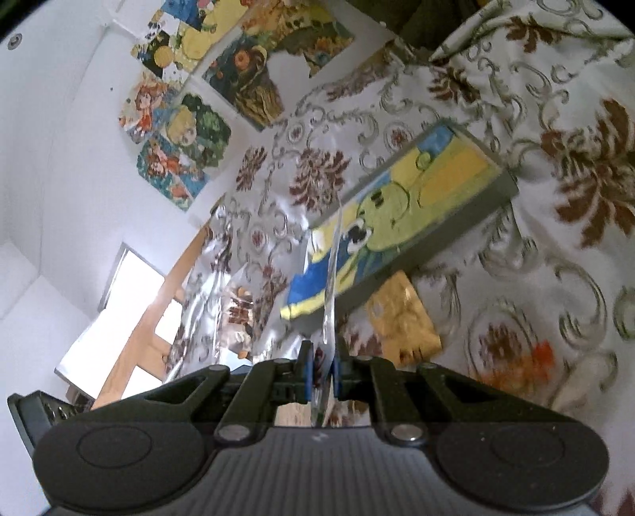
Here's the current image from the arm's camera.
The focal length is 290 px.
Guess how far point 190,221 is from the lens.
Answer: approximately 133.3 centimeters
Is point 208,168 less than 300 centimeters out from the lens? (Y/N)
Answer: Y
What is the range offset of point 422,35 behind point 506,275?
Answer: approximately 32.2 centimeters
